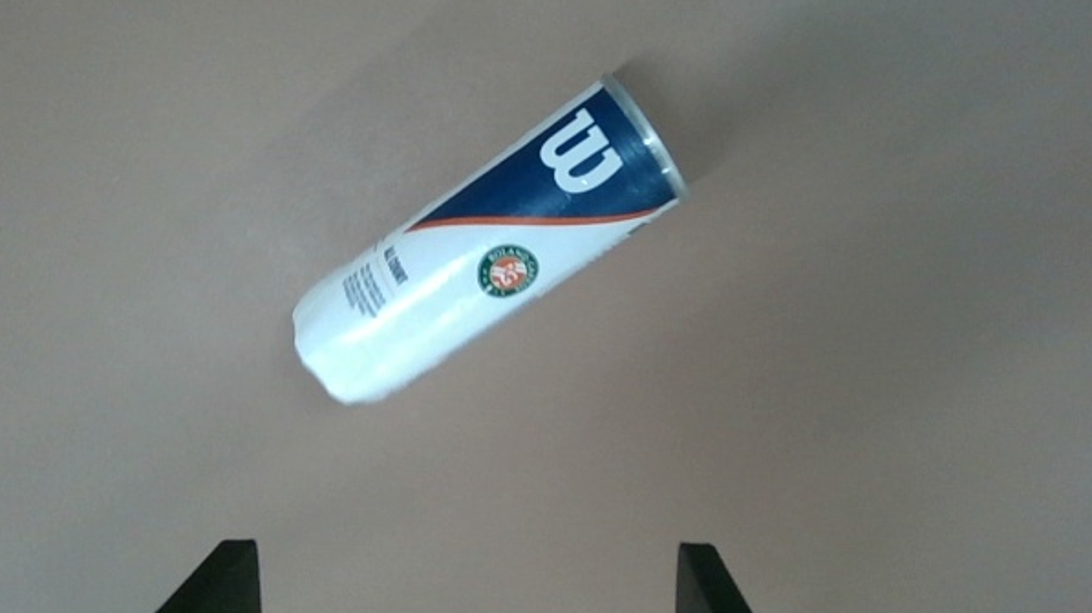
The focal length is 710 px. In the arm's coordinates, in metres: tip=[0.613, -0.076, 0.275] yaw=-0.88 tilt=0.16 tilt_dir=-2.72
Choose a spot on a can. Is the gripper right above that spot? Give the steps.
Can: at (589, 176)
Going straight down, the gripper lands at: (513, 310)
Gap right in the picture ≈ 0.040 m
Gap up in the picture ≈ 0.083 m
Picture right, in the arm's axes = (cos(yaw), sin(yaw)) = (cos(-0.88), sin(-0.88)) = (0.637, -0.771)
Picture up, in the arm's axes = (-sin(yaw), cos(yaw)) = (0.771, 0.637)
Move = gap right × picture right + gap up × picture up = 0.040 × (0.637, -0.771) + 0.083 × (0.771, 0.637) = (0.089, 0.022) m
New position = tip + move = (0.613, -0.076) + (0.089, 0.022) = (0.702, -0.054) m
Distance to move = √(0.089² + 0.022²) = 0.092 m
Lined up (within 0.02 m)? 0.092 ≥ 0.02, so no
